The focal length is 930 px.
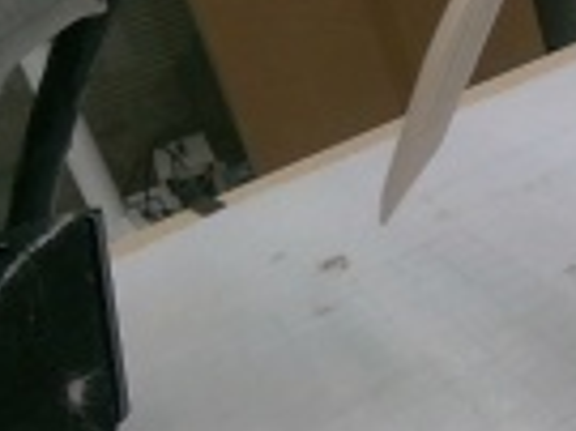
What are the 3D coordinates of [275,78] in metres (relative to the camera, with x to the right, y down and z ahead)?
(-0.019, -0.308, 2.124)

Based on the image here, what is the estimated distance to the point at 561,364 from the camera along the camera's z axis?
378 mm

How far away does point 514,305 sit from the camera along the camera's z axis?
43.8 centimetres

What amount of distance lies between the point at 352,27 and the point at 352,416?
1.805 meters

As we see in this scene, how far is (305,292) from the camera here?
53.9 centimetres

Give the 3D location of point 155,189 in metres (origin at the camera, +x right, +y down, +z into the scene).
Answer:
(-0.363, -0.074, 2.768)

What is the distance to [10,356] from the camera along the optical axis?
75 mm

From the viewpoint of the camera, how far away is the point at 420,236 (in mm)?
550

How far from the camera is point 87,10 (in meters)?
0.344

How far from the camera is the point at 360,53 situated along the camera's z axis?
7.041ft

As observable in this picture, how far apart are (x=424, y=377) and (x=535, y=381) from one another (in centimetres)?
5.4

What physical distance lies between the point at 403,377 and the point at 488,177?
0.219 meters

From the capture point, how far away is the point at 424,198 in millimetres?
599

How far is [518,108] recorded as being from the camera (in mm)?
698

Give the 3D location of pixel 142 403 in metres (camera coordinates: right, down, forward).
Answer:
(-0.070, 0.094, 0.486)
